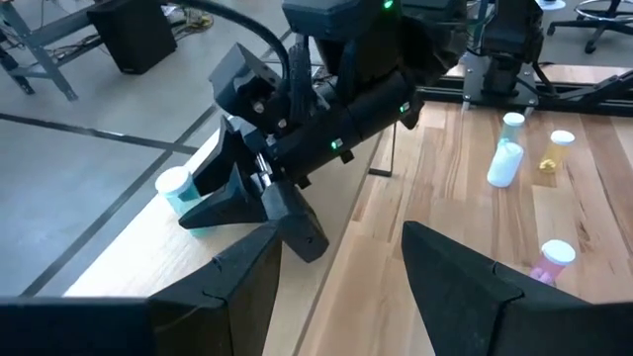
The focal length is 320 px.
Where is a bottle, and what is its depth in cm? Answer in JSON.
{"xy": [561, 138], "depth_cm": 44.0}
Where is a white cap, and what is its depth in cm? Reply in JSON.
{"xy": [557, 250], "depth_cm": 32.3}
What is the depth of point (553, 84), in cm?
59.7
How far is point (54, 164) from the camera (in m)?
2.14
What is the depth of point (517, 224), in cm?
41.9
